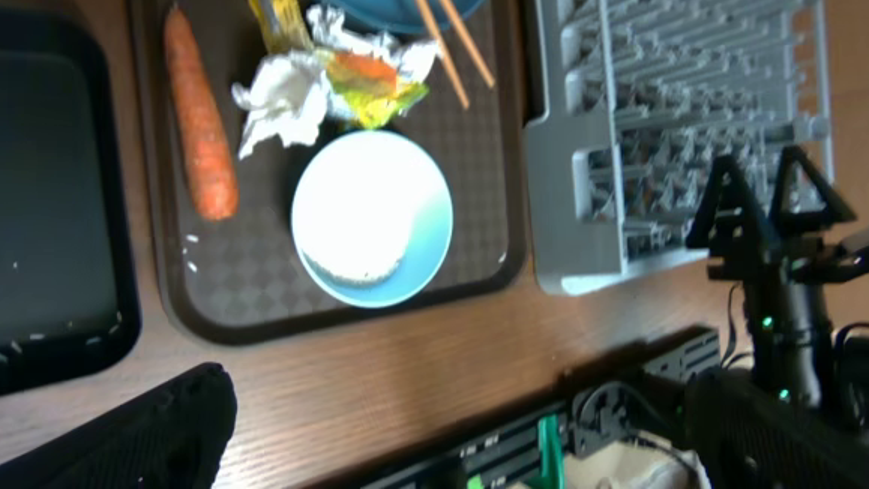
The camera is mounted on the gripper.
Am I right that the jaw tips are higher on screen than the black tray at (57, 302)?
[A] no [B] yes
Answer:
[A]
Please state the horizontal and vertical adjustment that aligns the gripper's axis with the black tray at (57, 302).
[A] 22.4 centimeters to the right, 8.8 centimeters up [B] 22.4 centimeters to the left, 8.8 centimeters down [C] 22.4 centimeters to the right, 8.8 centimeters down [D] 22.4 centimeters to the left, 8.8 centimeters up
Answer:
[B]
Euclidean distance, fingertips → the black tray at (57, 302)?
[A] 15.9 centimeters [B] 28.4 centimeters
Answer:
[B]
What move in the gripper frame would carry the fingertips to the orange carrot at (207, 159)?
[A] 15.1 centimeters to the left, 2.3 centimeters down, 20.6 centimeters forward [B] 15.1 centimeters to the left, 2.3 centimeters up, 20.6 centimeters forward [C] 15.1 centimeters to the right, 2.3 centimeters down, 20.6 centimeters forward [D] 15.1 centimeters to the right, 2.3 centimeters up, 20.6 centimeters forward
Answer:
[A]
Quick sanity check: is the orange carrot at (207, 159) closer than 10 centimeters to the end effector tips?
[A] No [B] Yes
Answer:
[A]
